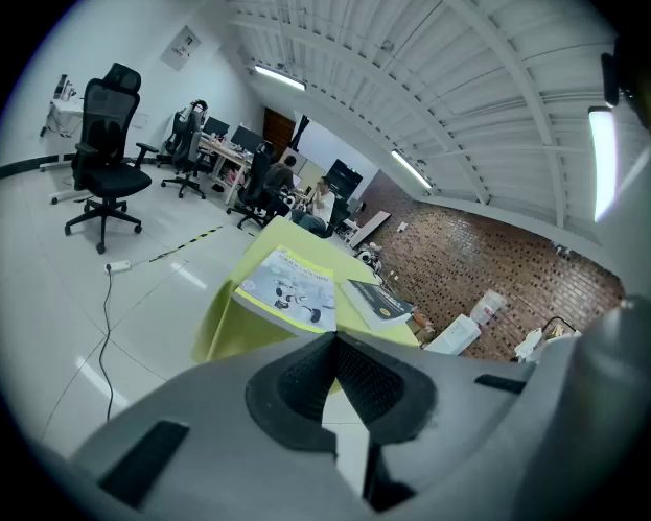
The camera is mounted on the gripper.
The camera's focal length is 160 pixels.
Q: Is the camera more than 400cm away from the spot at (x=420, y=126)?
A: no
